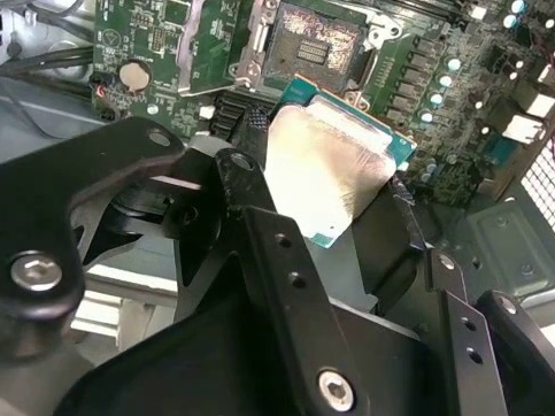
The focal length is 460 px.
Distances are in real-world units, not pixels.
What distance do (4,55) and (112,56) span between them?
78 mm

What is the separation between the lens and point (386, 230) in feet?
0.448

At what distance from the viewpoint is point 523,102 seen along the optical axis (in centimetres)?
29.5

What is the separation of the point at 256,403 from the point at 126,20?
0.291 m

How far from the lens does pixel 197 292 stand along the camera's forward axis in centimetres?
9.9

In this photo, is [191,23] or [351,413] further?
[191,23]

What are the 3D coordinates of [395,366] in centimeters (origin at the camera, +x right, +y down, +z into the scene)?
(2.1, 2.8, 8.1)

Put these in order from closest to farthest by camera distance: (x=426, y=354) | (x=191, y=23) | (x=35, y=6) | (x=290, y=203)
(x=426, y=354) → (x=290, y=203) → (x=191, y=23) → (x=35, y=6)

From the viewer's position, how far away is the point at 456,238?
0.326m

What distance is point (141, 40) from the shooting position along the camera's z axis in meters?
0.303

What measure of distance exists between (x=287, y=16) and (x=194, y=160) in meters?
0.206

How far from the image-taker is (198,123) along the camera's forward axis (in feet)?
1.109

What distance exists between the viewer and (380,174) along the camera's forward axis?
143 millimetres

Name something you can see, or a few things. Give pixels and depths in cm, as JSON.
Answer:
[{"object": "cpu", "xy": [326, 177], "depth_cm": 14.5}]

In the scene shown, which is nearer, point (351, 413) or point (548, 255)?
point (351, 413)

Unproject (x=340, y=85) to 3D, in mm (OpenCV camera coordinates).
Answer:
(44, -85, 312)

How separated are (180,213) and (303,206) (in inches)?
2.15

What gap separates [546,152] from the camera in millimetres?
294
